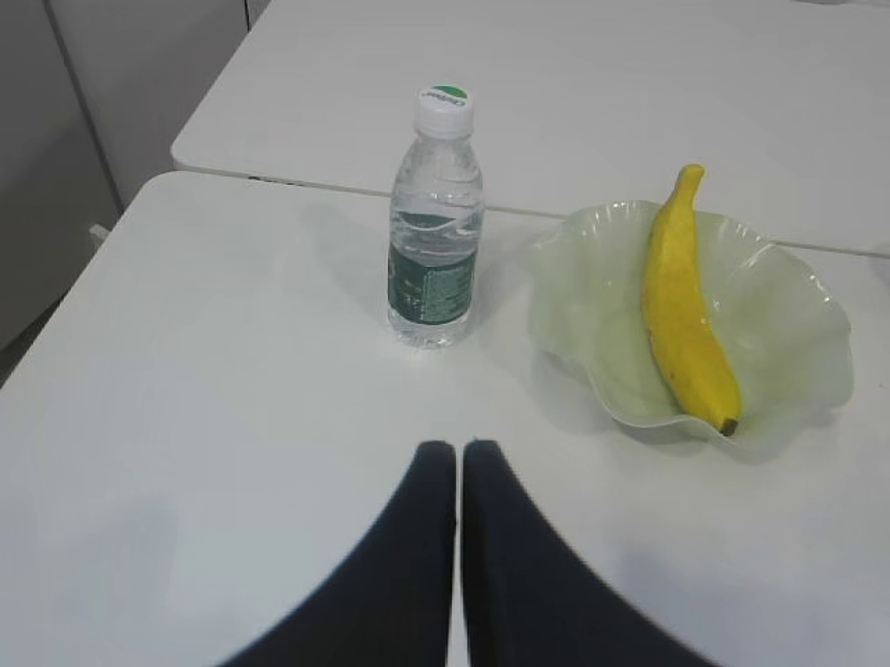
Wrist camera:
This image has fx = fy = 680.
Which way, left or right, should the bottle near [437, 204] be dragged across the image to reach the banana near [690, 357]?
Right.
In this wrist-camera shot, is the banana near [690, 357] to the right or the left of the green label near [431, 295]?
Right.
With the gripper camera view in mind, would the bottle near [437, 204] be wider than 3 cm? Return a boolean.
True
Ignoring horizontal offset, is the banana near [690, 357] down or up from the bottle near [437, 204] in the frame?
Down.
